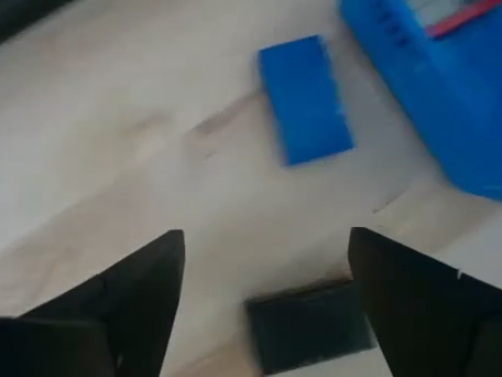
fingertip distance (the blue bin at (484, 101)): 0.165 m
